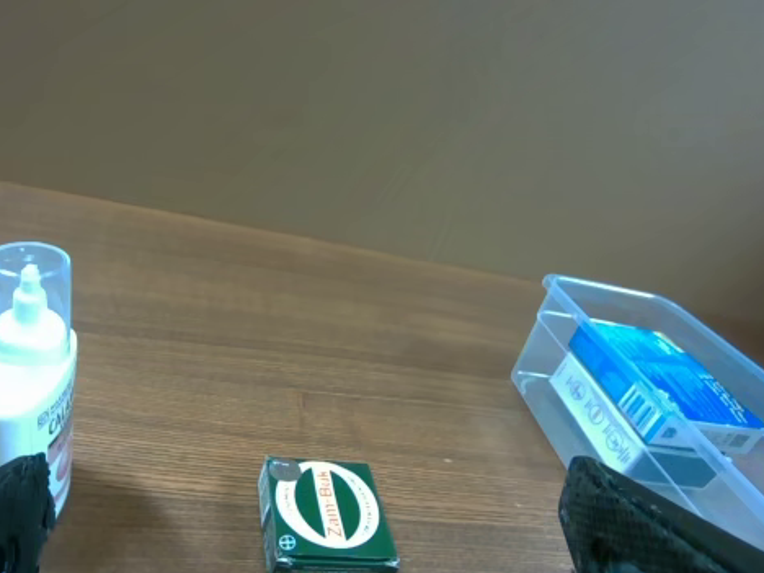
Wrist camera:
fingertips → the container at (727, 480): 11.4in
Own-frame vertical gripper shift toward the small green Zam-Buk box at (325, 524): Down
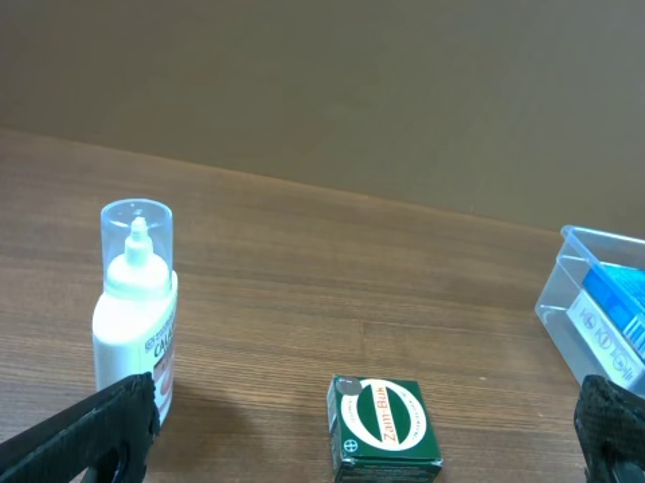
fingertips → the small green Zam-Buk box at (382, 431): 7.2in
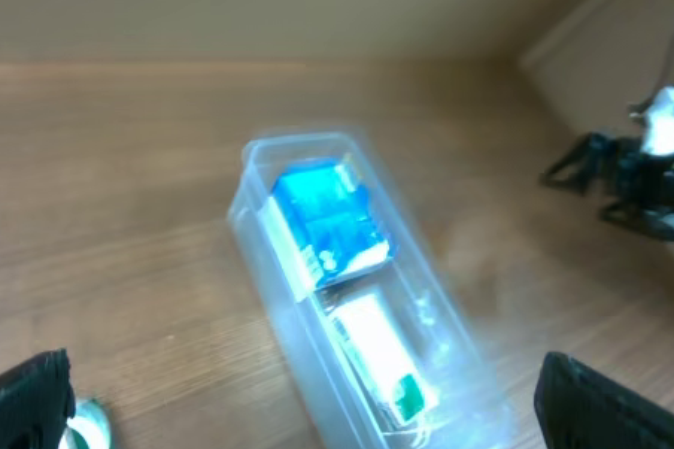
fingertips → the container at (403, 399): 14.9in
